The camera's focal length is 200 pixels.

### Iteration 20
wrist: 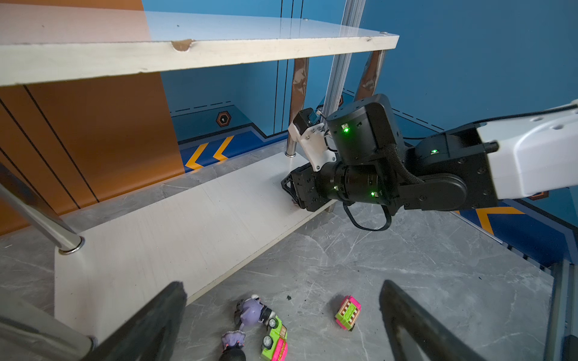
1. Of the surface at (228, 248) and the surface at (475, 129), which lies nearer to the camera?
the surface at (475, 129)

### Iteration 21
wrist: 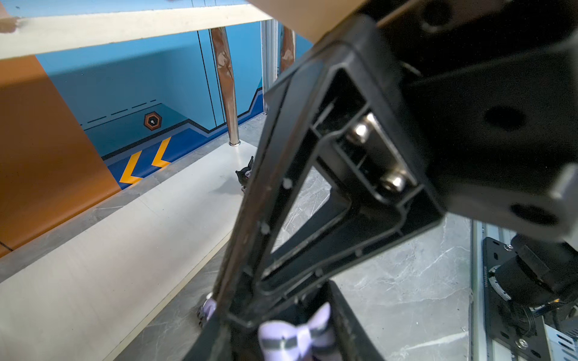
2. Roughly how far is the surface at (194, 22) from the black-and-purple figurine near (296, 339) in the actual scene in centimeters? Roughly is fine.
about 22 cm
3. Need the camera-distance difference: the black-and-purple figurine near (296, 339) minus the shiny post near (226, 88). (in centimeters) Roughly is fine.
about -39 cm
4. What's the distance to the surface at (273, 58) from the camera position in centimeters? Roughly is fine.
about 75 cm

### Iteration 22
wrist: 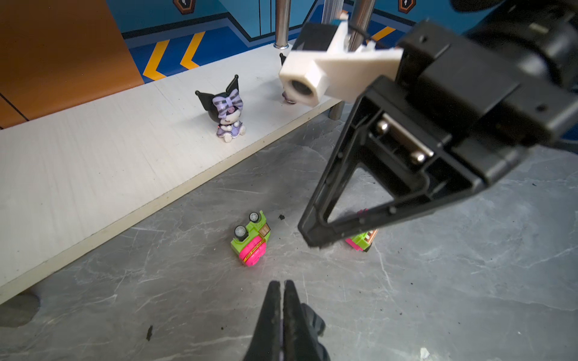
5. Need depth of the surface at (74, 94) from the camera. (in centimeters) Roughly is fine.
about 39 cm
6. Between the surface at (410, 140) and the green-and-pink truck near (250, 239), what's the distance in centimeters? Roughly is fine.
about 17 cm
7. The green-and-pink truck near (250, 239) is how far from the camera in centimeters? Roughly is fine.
about 22 cm
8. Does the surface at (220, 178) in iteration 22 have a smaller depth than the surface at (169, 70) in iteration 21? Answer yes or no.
yes
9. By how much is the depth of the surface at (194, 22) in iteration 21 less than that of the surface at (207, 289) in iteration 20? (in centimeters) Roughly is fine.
12 cm
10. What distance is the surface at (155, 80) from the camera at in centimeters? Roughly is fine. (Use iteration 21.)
about 50 cm
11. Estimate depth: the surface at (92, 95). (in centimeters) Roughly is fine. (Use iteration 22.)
about 41 cm
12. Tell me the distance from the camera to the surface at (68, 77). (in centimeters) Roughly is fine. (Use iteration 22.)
about 37 cm
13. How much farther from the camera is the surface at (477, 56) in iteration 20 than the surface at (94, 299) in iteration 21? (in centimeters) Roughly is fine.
22 cm
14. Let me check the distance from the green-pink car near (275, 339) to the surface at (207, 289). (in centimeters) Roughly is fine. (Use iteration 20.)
about 12 cm
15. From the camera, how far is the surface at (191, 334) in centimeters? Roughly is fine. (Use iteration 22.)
about 19 cm
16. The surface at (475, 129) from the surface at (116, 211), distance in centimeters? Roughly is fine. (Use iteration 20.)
about 63 cm
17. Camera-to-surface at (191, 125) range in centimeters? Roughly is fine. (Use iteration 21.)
about 63 cm
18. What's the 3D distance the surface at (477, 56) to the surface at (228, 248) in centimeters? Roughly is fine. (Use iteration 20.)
about 70 cm
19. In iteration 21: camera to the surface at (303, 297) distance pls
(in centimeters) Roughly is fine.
about 8 cm
